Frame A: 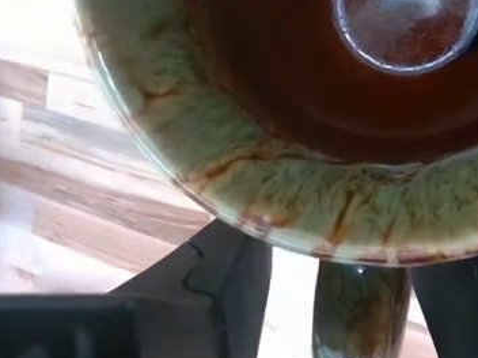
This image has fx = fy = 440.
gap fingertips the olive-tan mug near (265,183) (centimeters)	5
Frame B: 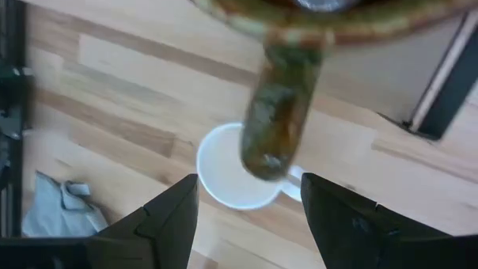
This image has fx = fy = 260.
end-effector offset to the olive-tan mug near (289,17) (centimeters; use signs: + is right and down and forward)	[0, -6, -4]
